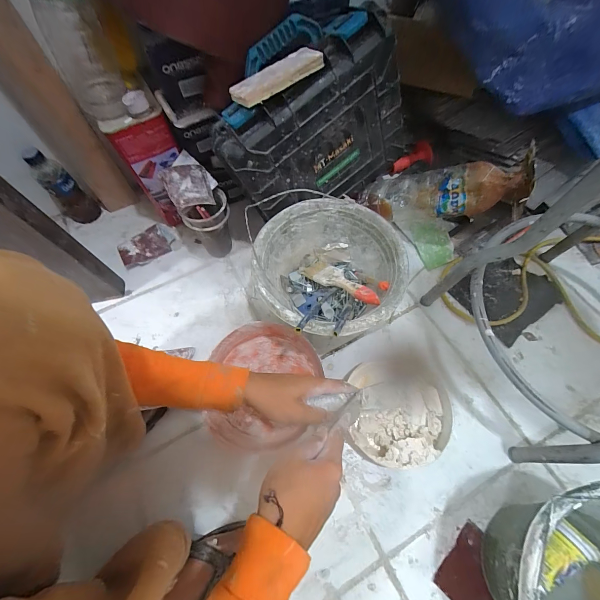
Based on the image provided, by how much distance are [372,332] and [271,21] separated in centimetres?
54.0

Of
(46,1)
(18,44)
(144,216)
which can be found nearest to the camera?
(46,1)

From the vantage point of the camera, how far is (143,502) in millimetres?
452

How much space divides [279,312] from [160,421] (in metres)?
0.296

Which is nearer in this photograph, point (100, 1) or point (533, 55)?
point (100, 1)

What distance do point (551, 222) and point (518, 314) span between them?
305mm

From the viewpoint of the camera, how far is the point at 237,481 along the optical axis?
0.472m

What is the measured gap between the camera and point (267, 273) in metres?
0.496

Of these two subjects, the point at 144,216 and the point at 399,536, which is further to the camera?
the point at 144,216

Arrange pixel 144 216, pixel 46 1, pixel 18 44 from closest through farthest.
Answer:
pixel 46 1
pixel 18 44
pixel 144 216

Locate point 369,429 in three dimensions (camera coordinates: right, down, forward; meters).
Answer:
(0.119, 0.220, 0.490)

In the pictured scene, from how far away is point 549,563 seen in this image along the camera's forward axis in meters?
0.380

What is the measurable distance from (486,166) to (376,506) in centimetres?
59.1

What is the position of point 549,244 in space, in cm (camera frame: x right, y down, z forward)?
(55.1, -12.3, 63.5)

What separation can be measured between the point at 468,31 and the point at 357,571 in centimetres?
92.2

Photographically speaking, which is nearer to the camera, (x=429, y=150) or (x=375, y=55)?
(x=375, y=55)

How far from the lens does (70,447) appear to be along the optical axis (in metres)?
0.203

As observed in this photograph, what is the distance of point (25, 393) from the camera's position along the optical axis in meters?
0.141

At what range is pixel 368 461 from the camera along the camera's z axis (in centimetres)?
47.8

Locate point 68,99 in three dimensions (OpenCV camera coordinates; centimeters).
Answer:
(-39.9, -34.5, 49.5)

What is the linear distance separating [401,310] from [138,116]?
23.51 inches

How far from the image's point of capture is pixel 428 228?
2.149ft

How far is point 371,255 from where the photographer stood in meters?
0.547
